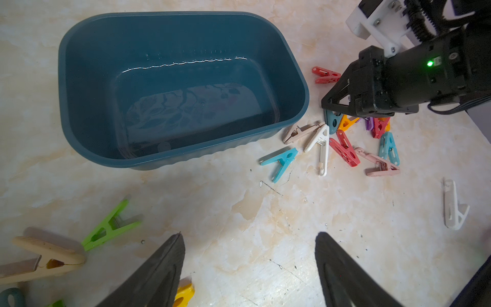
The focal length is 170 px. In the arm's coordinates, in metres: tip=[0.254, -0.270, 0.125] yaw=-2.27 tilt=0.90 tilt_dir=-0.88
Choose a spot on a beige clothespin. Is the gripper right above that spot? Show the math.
Beige clothespin: at (45, 257)
Spot straight below the gripper: (224, 236)
Error right in the picture ≈ -0.155 m
Error up in the picture ≈ -0.015 m
Picture right, in the arm's axes = (cos(yaw), sin(yaw)) = (cos(-2.27), sin(-2.27)) = (-0.644, -0.765)
Picture up, in the arm's axes = (-sin(yaw), cos(yaw)) = (0.765, -0.644)
Move = error right · picture right + error up · picture up = -0.155 · (-0.644, -0.765) + (-0.015) · (0.765, -0.644) = (0.088, 0.128) m
Target = tip + move = (0.254, -0.270) + (0.088, 0.128) = (0.342, -0.142) m
Distance to move = √(0.088² + 0.128²) = 0.155 m
Lined up (within 0.02 m)? 0.155 ≥ 0.02, so no
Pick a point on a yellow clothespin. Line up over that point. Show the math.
Yellow clothespin: at (183, 294)
Spot straight below the gripper: (224, 236)
Error right in the picture ≈ -0.037 m
Error up in the picture ≈ -0.047 m
Picture right, in the arm's axes = (cos(yaw), sin(yaw)) = (cos(-2.27), sin(-2.27)) = (-0.644, -0.765)
Picture up, in the arm's axes = (-sin(yaw), cos(yaw)) = (0.765, -0.644)
Move = error right · picture right + error up · picture up = -0.037 · (-0.644, -0.765) + (-0.047) · (0.765, -0.644) = (-0.012, 0.059) m
Target = tip + move = (0.254, -0.270) + (-0.012, 0.059) = (0.242, -0.211) m
Distance to move = √((-0.012)² + 0.059²) = 0.060 m
Lined up already (within 0.02 m)? 0.060 ≥ 0.02, so no
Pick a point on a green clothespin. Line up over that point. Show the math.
Green clothespin: at (111, 225)
Spot straight below the gripper: (224, 236)
Error right in the picture ≈ -0.113 m
Error up in the picture ≈ 0.010 m
Picture right, in the arm's axes = (cos(yaw), sin(yaw)) = (cos(-2.27), sin(-2.27)) = (-0.644, -0.765)
Picture up, in the arm's axes = (-sin(yaw), cos(yaw)) = (0.765, -0.644)
Move = error right · picture right + error up · picture up = -0.113 · (-0.644, -0.765) + 0.010 · (0.765, -0.644) = (0.080, 0.080) m
Target = tip + move = (0.254, -0.270) + (0.080, 0.080) = (0.334, -0.190) m
Distance to move = √(0.080² + 0.080²) = 0.113 m
Lined up already (within 0.02 m)? 0.113 ≥ 0.02, so no
